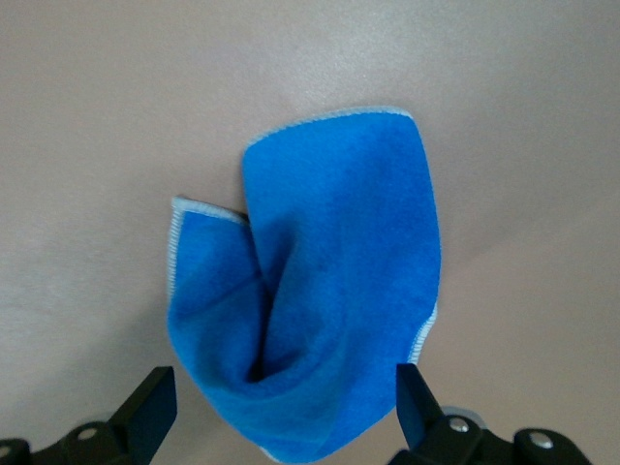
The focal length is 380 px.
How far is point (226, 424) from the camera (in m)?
0.229
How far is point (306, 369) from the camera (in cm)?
16.2
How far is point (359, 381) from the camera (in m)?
0.208
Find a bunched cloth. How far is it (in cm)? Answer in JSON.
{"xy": [310, 310], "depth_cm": 16.6}
